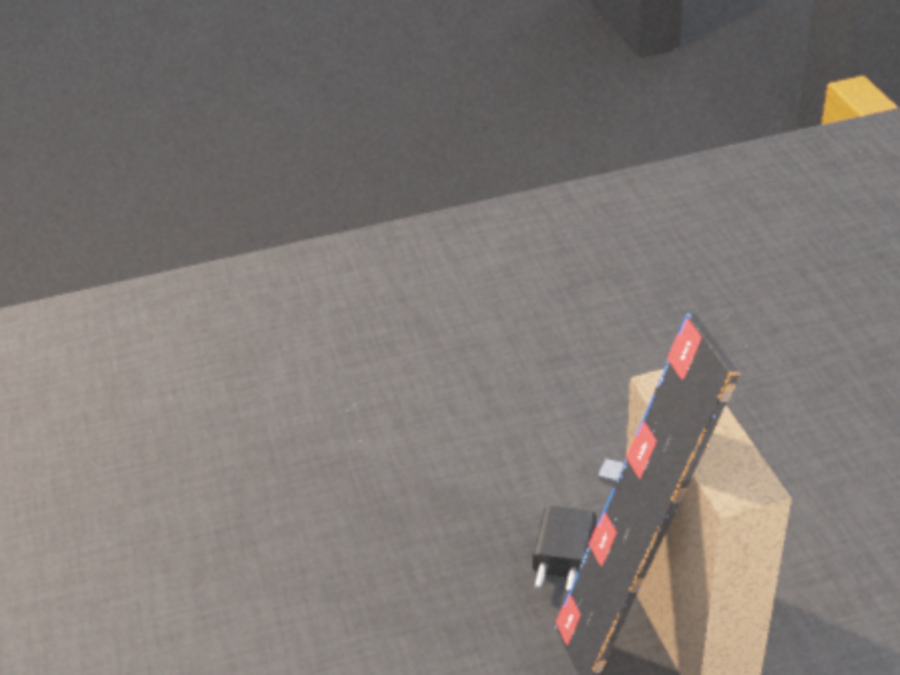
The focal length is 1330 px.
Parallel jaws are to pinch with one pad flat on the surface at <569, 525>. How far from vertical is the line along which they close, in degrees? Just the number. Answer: 0
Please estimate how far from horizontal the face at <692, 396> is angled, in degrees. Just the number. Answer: 72
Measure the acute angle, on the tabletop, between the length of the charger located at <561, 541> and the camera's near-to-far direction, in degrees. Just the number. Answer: 16
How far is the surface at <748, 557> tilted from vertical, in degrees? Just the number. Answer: 0
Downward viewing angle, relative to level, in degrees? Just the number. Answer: 39
